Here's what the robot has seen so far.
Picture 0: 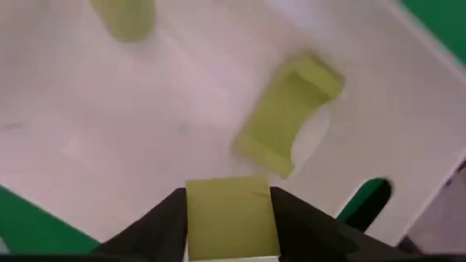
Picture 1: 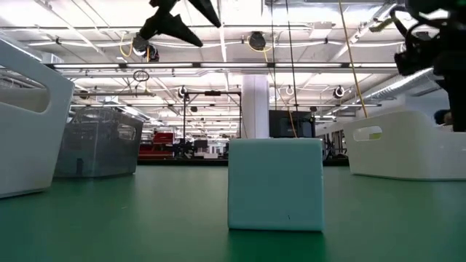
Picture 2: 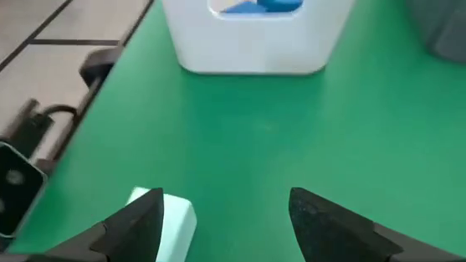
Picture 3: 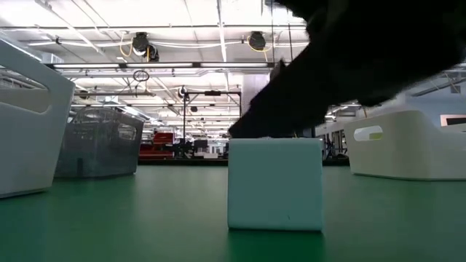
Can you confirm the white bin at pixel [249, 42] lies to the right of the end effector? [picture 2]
yes

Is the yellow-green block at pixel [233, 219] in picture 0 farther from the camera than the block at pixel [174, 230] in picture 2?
no

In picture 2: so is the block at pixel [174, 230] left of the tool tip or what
yes

